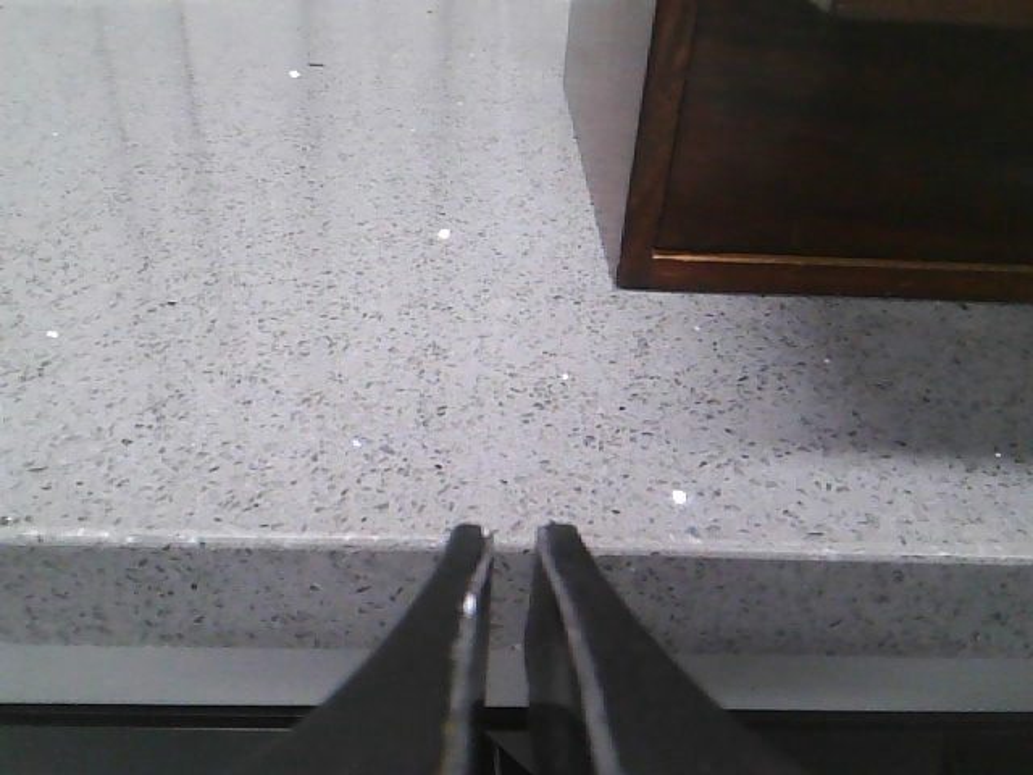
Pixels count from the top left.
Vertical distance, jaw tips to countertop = 46 millimetres
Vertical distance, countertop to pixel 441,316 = 0 millimetres
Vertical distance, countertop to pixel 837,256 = 17 millimetres
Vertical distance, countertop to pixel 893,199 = 38 millimetres
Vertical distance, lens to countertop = 140 millimetres
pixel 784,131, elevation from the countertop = 60 millimetres
